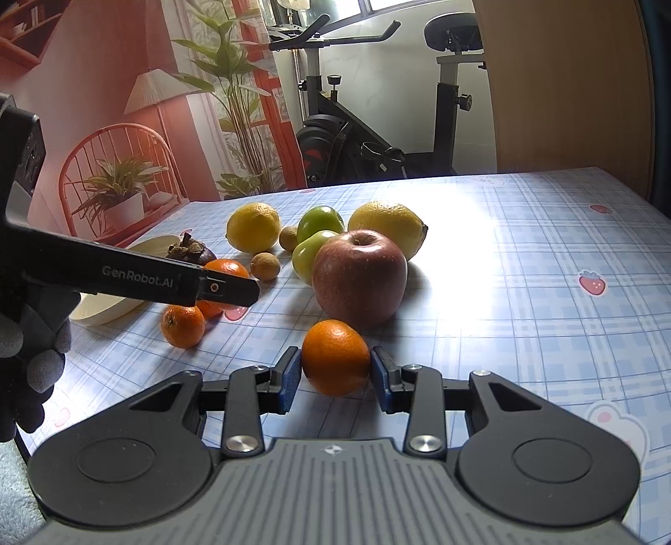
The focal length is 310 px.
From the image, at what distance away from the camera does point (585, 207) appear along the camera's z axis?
24.6cm

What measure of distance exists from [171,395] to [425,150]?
4.206ft

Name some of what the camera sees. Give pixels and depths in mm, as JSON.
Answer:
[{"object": "checked counter", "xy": [524, 273], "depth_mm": 194}, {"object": "red apple", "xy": [359, 279], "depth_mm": 166}]

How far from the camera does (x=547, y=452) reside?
45 mm

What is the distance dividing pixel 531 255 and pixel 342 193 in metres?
0.291

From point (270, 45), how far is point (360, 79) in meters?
0.479

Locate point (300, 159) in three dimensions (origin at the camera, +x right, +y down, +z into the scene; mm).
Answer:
(-118, -446, 1146)

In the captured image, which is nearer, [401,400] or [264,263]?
[401,400]

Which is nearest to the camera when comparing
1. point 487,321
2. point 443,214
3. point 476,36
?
point 487,321

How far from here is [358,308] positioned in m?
0.172

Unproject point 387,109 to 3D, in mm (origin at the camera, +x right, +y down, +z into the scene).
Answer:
(233, -694, 1168)

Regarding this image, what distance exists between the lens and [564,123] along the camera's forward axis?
0.348 m

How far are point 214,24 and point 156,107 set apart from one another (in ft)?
1.171

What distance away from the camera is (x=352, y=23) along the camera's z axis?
1007 mm

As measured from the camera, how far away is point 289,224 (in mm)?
376

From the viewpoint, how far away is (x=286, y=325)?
21.4 centimetres

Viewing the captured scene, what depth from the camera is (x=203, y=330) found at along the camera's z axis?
21.5 cm

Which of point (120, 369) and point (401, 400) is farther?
point (120, 369)
